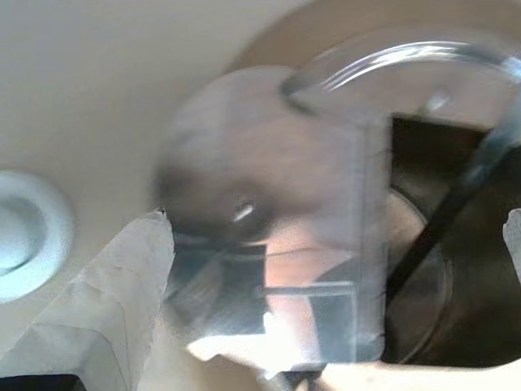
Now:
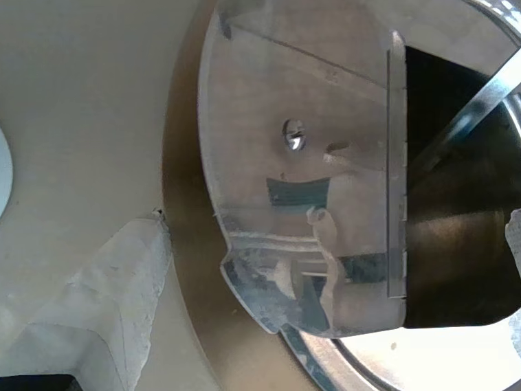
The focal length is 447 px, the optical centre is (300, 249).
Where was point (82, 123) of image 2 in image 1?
[113, 201]
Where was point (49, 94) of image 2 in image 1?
[93, 183]
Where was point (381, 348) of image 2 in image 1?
[355, 381]
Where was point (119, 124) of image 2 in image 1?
[138, 200]
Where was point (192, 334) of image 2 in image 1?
[185, 356]
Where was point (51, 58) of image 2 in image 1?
[95, 159]
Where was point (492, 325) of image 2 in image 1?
[489, 368]
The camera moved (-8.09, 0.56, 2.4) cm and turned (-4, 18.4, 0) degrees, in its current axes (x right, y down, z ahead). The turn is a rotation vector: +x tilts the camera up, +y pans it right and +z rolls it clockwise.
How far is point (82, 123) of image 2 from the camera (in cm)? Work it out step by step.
In image 1: (113, 201)
Lens distortion: small
Corrected for the turn = (113, 201) rotated by (4, -18.4, 0) degrees = (-94, 154)
Parallax in x = -94 - 82 = -176 px
Pixels from centre = -94 - 300 = -394 px
Depth = (focal length * move right - pixels from centre * move ahead) / parallax = (447 * (-8.09) - (-394) * 2.4) / (-176) = (-3616.23 - (-945.6)) / (-176) = -2670.63 / (-176) = 15.2 cm
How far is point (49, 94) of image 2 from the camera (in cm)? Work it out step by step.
In image 1: (93, 183)
Lens distortion: small
Corrected for the turn = (93, 183) rotated by (4, -18.4, 0) degrees = (-126, 130)
Parallax in x = -126 - 49 = -175 px
Pixels from centre = -126 - 300 = -426 px
Depth = (focal length * move right - pixels from centre * move ahead) / parallax = (447 * (-8.09) - (-426) * 2.4) / (-175) = (-3616.23 - (-1022.4)) / (-175) = -2593.83 / (-175) = 14.8 cm
